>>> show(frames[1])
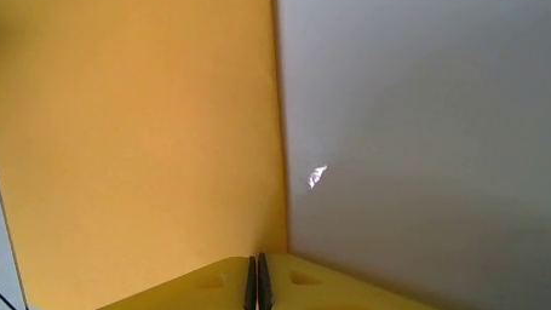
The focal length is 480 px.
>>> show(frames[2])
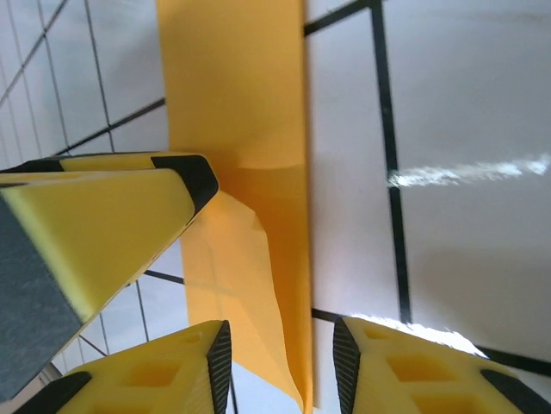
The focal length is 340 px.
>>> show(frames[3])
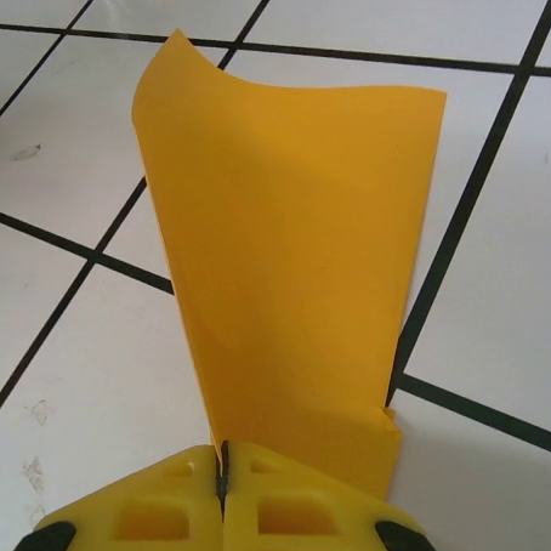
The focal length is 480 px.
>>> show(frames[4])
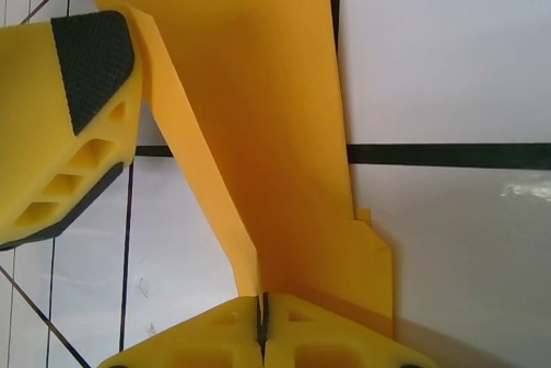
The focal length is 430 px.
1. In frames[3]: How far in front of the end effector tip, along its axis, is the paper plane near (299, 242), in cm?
5.9 cm
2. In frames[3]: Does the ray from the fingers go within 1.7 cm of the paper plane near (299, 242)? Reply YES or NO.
NO
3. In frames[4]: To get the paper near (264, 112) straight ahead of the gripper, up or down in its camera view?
Up
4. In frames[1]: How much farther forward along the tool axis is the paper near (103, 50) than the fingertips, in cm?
3.4 cm
